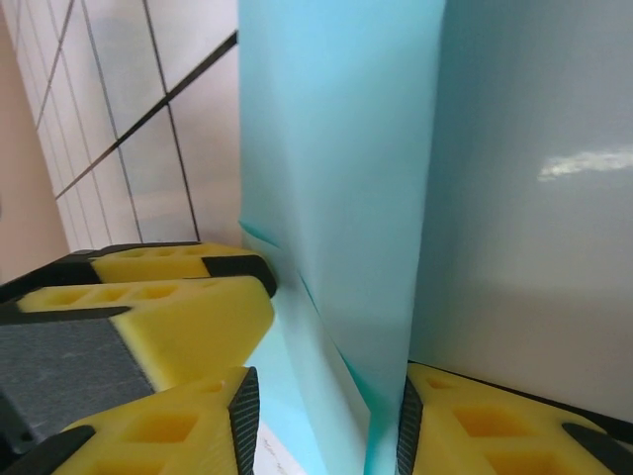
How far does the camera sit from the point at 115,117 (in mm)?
246

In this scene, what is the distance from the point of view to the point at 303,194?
0.372 ft

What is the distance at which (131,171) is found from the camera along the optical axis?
0.245 metres

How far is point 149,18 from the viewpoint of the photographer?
0.171 meters

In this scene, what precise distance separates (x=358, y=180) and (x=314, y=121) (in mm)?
22

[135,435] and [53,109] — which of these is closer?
[135,435]

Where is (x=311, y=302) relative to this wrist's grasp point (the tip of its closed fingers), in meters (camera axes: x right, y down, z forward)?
(-0.004, -0.015, 0.029)

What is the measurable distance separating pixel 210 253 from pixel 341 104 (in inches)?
2.87

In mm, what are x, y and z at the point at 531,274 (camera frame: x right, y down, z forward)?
(39, 6, 70)

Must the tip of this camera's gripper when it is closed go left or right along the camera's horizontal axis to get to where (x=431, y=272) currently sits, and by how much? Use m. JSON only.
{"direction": "right", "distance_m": 0.024}

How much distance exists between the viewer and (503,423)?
69 millimetres

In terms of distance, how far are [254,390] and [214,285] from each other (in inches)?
1.16

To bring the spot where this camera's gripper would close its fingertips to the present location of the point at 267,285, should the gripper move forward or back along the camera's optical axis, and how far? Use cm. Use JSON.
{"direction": "forward", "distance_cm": 4.4}

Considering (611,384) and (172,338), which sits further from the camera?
(172,338)

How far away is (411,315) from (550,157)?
1.80 inches

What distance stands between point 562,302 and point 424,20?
0.188 ft

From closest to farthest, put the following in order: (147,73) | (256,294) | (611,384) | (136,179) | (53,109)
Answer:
(611,384)
(256,294)
(147,73)
(136,179)
(53,109)

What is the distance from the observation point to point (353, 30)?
86 mm

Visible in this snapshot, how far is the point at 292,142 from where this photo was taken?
112mm

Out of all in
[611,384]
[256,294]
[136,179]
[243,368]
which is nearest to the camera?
[611,384]

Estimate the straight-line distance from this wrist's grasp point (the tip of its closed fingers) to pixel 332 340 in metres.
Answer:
0.024

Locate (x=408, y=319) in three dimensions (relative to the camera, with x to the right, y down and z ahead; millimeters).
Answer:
(22, 18, 93)

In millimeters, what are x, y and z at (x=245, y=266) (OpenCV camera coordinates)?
(-24, 9, 136)

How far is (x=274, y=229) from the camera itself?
0.132 metres

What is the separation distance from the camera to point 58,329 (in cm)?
8.6

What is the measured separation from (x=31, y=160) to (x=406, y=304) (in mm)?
673

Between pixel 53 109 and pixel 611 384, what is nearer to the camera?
pixel 611 384
